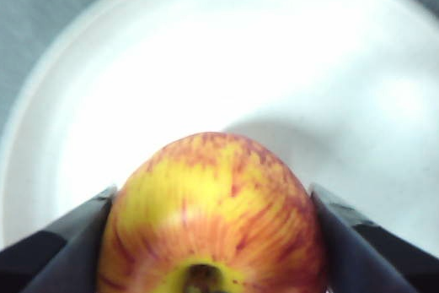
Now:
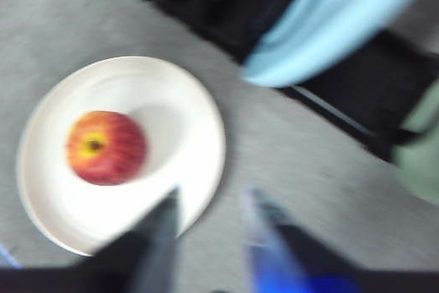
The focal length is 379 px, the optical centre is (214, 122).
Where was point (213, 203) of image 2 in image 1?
out of view
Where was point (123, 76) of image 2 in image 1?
[245, 3]
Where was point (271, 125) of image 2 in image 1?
out of view
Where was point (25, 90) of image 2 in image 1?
[20, 13]
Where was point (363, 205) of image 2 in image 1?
out of view
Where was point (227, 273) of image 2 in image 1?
out of view
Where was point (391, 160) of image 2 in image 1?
out of view
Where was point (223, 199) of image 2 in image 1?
out of view
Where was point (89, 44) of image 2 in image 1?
out of view
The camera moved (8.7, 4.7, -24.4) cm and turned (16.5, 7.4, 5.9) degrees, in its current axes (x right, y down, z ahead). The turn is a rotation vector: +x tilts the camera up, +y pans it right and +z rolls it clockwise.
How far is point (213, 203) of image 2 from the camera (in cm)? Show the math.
In image 1: out of view, so can't triangulate
Estimated depth ≈ 37.4 cm
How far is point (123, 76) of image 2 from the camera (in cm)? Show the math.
In image 1: (245, 3)
Lens distortion: small
With the camera's turn undone = (245, 3) rotated by (-16.5, -7.4, -5.9) degrees = (189, 116)
Disparity in x = 189 - 123 = 66 px
Pixels from centre = 189 - 214 = -25 px
Depth = (focal length * move right - pixels from centre * move ahead) / disparity = (379 * 8.7 - (-25) * (-24.4)) / 66 = (3297.3 - 610) / 66 = 2687.3 / 66 = 40.7 cm
